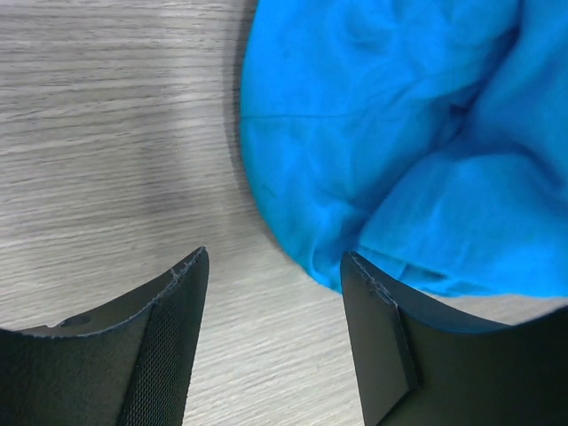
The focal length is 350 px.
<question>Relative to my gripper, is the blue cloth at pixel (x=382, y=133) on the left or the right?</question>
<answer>right</answer>
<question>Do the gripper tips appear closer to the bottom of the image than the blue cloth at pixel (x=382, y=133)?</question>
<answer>yes</answer>
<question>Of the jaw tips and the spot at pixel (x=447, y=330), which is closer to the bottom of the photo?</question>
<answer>the spot at pixel (x=447, y=330)</answer>
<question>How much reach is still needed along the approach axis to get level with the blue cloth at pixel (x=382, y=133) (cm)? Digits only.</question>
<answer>6.1</answer>
